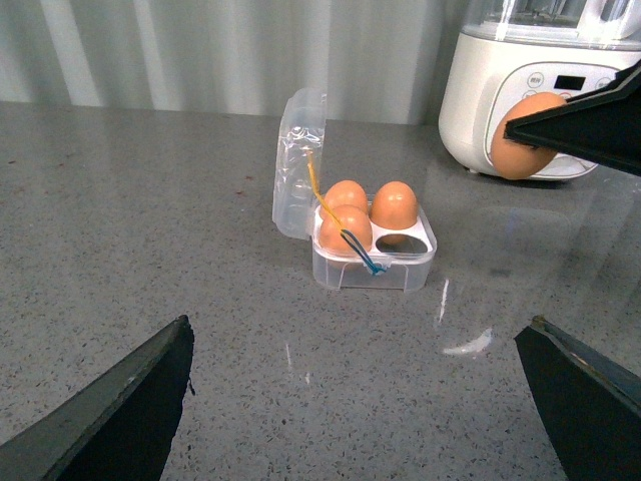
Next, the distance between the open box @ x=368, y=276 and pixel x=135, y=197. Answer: 11 inches or so.
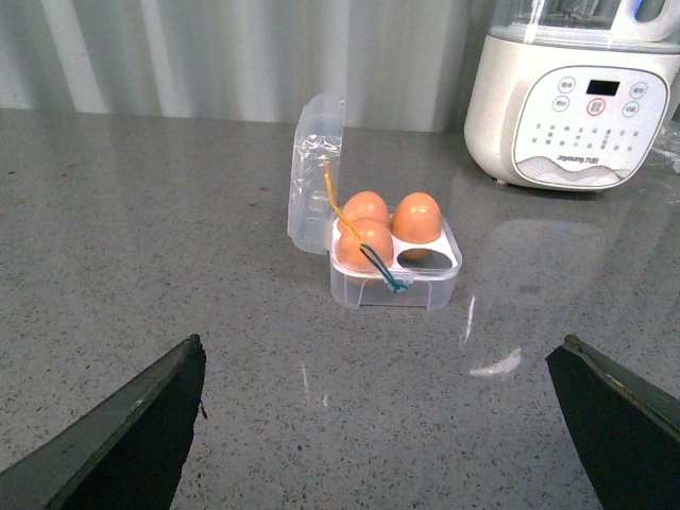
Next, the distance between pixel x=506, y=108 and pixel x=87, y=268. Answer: 18 inches or so.
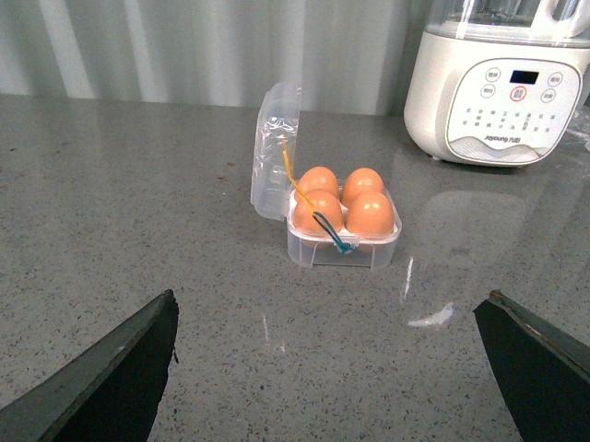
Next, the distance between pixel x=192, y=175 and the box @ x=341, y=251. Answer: 10 inches or so.
